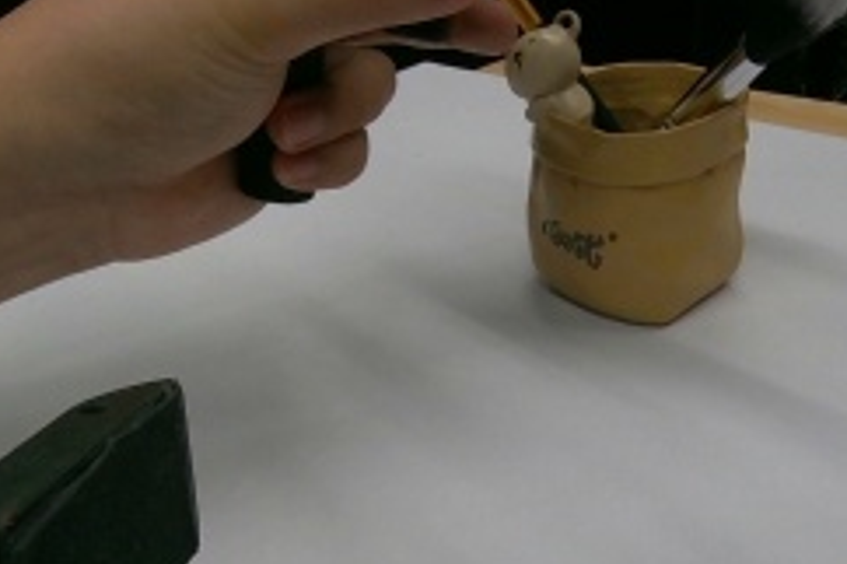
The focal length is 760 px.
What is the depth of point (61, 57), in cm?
18.6
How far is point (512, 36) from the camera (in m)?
0.265
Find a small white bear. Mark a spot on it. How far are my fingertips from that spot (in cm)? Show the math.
Where the fingertips would meet: pixel (538, 426), depth ≈ 11.2 cm
Small white bear: pixel (544, 61), depth ≈ 26.3 cm
Forward = object depth - fingertip depth = 26.3 - 11.2 = 15.1 cm
Right of the fingertips ≈ 1.4 cm
Down from the fingertips ≈ -11.7 cm
Distance = √(forward² + right² + down²) = √(15.1² + 1.4² + (-11.7)²) = 19.2 cm
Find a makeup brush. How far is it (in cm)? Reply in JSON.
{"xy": [806, 5], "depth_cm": 21.4}
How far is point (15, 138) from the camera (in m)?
0.193
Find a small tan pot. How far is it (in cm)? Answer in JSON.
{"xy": [631, 204], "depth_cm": 26.3}
